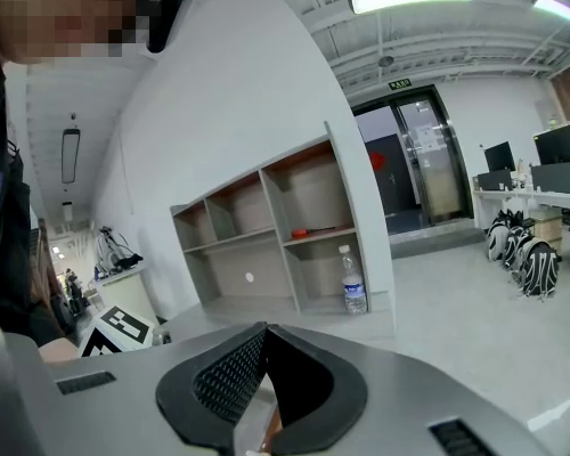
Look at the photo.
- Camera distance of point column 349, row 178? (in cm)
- about 56.2 cm
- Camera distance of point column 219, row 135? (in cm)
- about 73.9 cm
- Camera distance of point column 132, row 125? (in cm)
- about 110.7 cm
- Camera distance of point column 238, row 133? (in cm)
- about 69.8 cm
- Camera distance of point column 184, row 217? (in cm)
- about 85.9 cm
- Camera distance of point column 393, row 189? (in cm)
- about 336.6 cm
